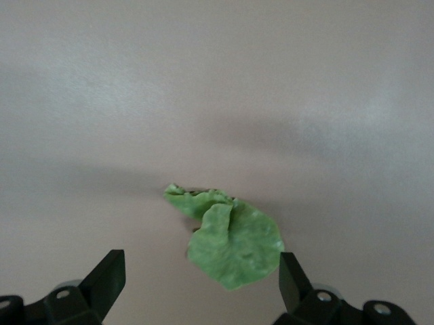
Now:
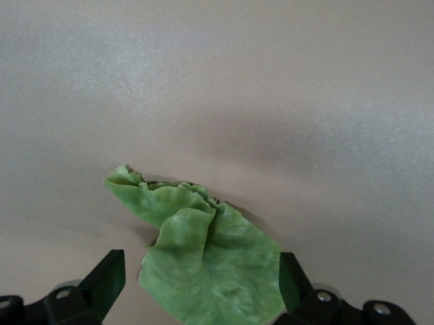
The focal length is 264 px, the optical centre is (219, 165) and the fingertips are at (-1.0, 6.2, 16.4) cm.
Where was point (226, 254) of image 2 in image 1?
[242, 231]
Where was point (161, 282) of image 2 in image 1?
[203, 254]
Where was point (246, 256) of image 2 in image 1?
[255, 230]
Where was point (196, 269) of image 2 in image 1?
[224, 242]
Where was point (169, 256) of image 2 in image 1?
[206, 238]
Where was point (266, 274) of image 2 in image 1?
[268, 240]
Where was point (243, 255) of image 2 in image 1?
[253, 230]
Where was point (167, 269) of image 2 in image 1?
[206, 246]
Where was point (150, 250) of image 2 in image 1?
[193, 235]
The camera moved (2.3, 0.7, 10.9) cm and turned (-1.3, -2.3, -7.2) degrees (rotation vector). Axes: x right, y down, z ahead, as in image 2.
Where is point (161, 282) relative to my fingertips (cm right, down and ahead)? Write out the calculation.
Match in image 1: (203, 254)
Lens distortion: small
Without the rotation = (203, 254) rotated by (1.3, 2.3, 7.2) degrees = (203, 245)
Parallax in x = 203 - 161 = 42 px
Pixels from centre = 203 - 219 = -16 px
Depth = (focal length · move right - pixels from centre · move ahead) / parallax = (264 · 2.3 - (-16) · 10.9) / 42 = (607.2 - (-174.4)) / 42 = 781.6 / 42 = 18.6 cm
Right of the camera ≈ -4.1 cm
Down from the camera ≈ 8.4 cm
From the fingertips = (right, down, depth) - fingertips = (-4.1, 8.4, 18.6) - (-1.0, 6.2, 16.4) = (-3.1, 2.2, 2.2) cm
Would closing now pinch that exact spot? no
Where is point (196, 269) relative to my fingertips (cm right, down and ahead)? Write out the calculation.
Match in image 1: (224, 242)
Lens distortion: small
Without the rotation = (224, 242) rotated by (1.3, 2.3, 7.2) degrees = (225, 236)
Parallax in y = 236 - 269 = -33 px
Pixels from centre = 236 - 165 = 71 px
Depth = (focal length · move down - pixels from centre · move ahead) / parallax = (264 · 0.7 - 71 · 10.9) / (-33) = (184.8 - 773.9) / (-33) = -589.1 / (-33) = 17.9 cm
Right of the camera = (x - centre x) · depth / focal length = (196 - 219) · 17.9 / 264 = -1.6 cm
Down from the camera = (y - centre y) · depth / focal length = (269 - 165) · 17.9 / 264 = 7.1 cm
From the fingertips = (right, down, depth) - fingertips = (-1.6, 7.1, 17.9) - (-1.0, 6.2, 16.4) = (-0.6, 0.9, 1.5) cm
Would closing now pinch that exact spot? maybe
